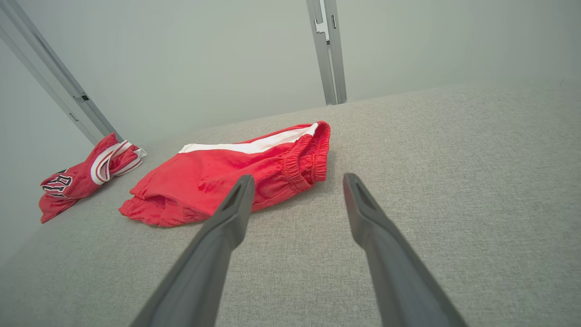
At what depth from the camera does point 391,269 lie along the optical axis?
0.065 m

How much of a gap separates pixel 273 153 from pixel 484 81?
43.2 centimetres

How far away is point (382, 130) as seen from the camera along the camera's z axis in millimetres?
349

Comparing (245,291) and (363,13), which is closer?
(245,291)

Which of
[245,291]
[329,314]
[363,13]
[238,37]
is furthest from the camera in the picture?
[238,37]

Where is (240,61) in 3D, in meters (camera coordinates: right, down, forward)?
(-0.167, -0.339, 0.748)

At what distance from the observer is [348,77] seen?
0.730 metres

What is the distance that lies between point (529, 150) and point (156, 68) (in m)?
1.009

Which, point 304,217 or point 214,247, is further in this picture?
point 304,217

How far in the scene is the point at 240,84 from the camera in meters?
0.796

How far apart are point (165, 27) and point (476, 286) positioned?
3.114 ft

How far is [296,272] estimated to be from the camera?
219mm

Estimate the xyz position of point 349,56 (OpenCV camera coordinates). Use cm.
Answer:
(18.3, -32.9, 68.9)

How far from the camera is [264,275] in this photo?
22.5cm

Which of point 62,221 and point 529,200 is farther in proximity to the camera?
point 62,221

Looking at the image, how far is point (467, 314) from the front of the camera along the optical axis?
0.163 metres

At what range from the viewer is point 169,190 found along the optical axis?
0.323 m

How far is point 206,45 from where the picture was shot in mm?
732

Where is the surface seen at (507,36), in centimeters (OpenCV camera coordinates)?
(59.9, -34.8, 58.0)

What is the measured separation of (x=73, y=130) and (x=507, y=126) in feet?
4.112

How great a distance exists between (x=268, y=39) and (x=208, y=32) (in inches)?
7.77

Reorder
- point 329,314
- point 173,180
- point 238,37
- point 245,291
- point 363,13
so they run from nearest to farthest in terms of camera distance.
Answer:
point 329,314 → point 245,291 → point 173,180 → point 363,13 → point 238,37

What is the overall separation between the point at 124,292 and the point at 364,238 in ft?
1.035
